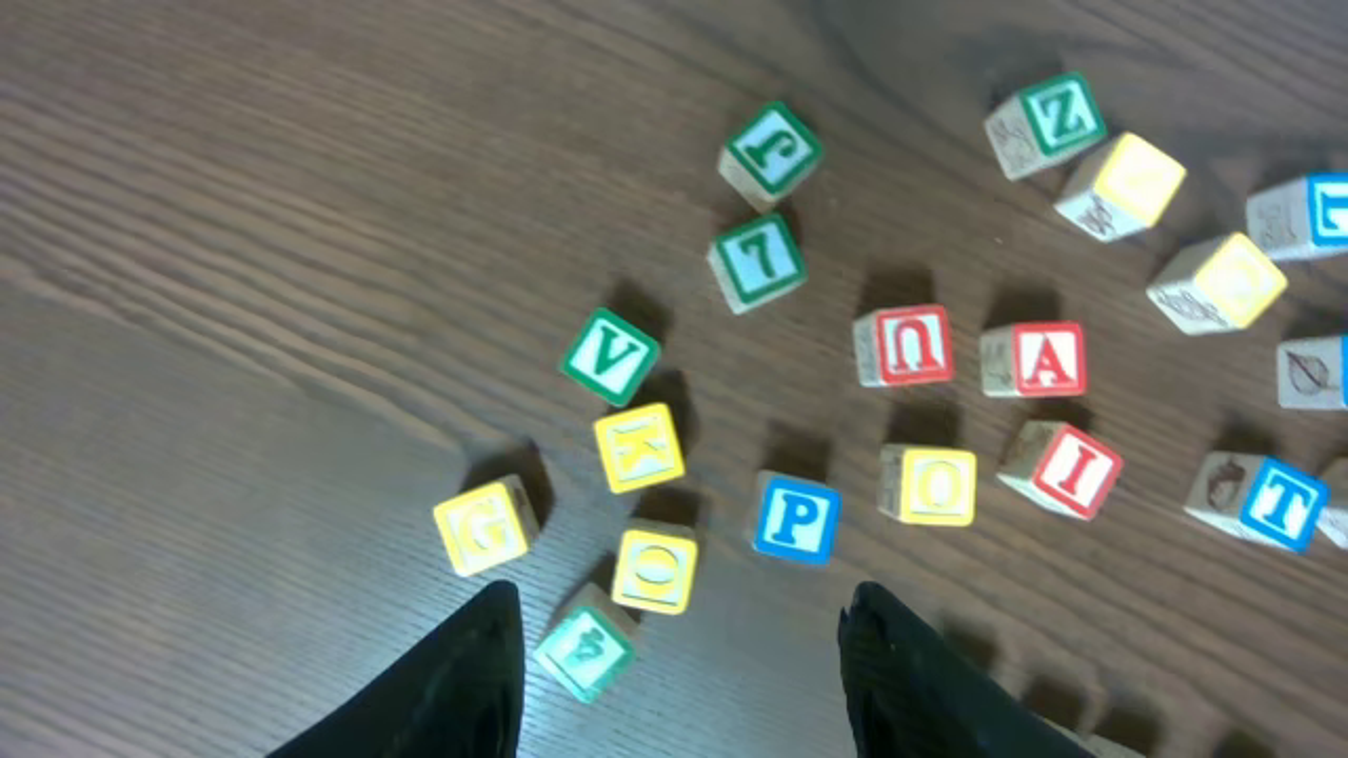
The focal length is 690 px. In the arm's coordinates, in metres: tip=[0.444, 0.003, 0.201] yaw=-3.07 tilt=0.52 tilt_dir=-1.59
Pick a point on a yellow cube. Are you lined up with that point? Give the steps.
Yellow cube: at (635, 434)
Going straight down, the gripper lands at: (652, 490)
Offset right in the image ≈ -0.007 m
Offset up in the image ≈ 0.022 m
Image right, in the arm's axes = (cos(yaw), sin(yaw)) = (cos(-3.07), sin(-3.07)) = (-0.997, -0.072)
Image up, in the arm's axes = (-sin(yaw), cos(yaw)) = (0.072, -0.997)
Move = offset right × image right + offset up × image up = -0.007 × (-0.997, -0.072) + 0.022 × (0.072, -0.997) = (0.009, -0.021) m
Goal = tip + move = (0.444, 0.003) + (0.009, -0.021) = (0.453, -0.018) m
Length of the move = √(0.009² + (-0.021)²) = 0.023 m
Lined up (within 0.02 m)? 0.023 ≥ 0.02, so no
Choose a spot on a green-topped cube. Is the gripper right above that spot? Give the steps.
Green-topped cube: at (774, 150)
Going straight down, the gripper lands at: (652, 490)
Offset right in the image ≈ 0.048 m
Offset up in the image ≈ 0.137 m
Image right, in the arm's axes = (cos(yaw), sin(yaw)) = (cos(-3.07), sin(-3.07)) = (-0.997, -0.072)
Image up, in the arm's axes = (-sin(yaw), cos(yaw)) = (0.072, -0.997)
Move = offset right × image right + offset up × image up = 0.048 × (-0.997, -0.072) + 0.137 × (0.072, -0.997) = (-0.038, -0.140) m
Goal = tip + move = (0.444, 0.003) + (-0.038, -0.140) = (0.406, -0.137) m
Length of the move = √((-0.038)² + (-0.140)²) = 0.145 m
Lined up (within 0.02 m)? 0.145 ≥ 0.02, so no
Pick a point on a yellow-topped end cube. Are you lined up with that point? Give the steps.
Yellow-topped end cube: at (658, 554)
Going straight down, the gripper lands at: (652, 490)
Offset right in the image ≈ 0.002 m
Offset up in the image ≈ -0.025 m
Image right, in the arm's axes = (cos(yaw), sin(yaw)) = (cos(-3.07), sin(-3.07)) = (-0.997, -0.072)
Image up, in the arm's axes = (-sin(yaw), cos(yaw)) = (0.072, -0.997)
Move = offset right × image right + offset up × image up = 0.002 × (-0.997, -0.072) + (-0.025) × (0.072, -0.997) = (-0.004, 0.025) m
Goal = tip + move = (0.444, 0.003) + (-0.004, 0.025) = (0.440, 0.028) m
Length of the move = √((-0.004)² + 0.025²) = 0.025 m
Lined up (within 0.02 m)? 0.025 ≥ 0.02, so no
